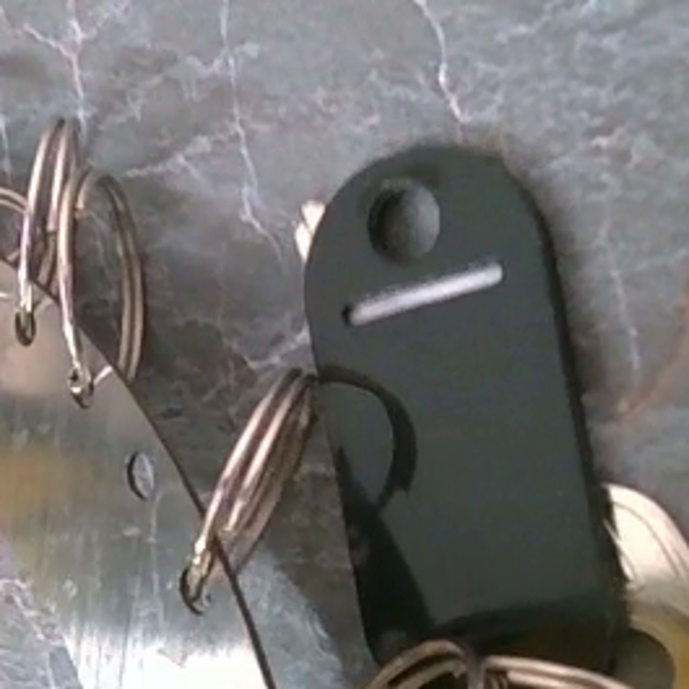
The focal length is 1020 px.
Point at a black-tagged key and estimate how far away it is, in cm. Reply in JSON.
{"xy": [474, 495], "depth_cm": 8.2}
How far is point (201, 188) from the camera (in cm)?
10.1
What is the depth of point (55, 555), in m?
0.107
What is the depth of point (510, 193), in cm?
7.6
